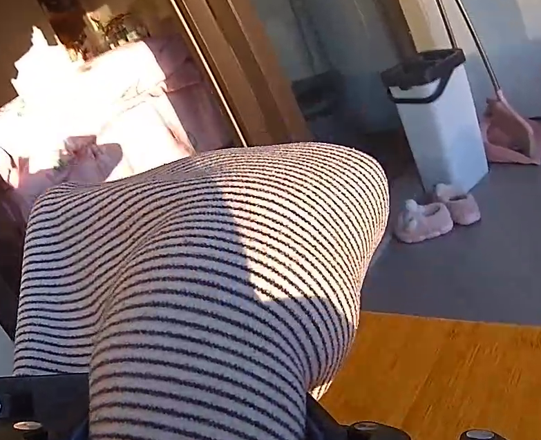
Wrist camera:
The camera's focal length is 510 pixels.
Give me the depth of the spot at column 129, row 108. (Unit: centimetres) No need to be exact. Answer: 142 centimetres
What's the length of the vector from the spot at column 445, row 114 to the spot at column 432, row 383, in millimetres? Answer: 1198 millimetres
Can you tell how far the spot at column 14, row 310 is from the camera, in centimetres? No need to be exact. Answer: 70 centimetres
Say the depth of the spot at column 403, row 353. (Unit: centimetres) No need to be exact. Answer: 29 centimetres
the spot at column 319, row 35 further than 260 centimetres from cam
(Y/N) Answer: N
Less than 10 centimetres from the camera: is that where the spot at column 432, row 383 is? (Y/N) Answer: N
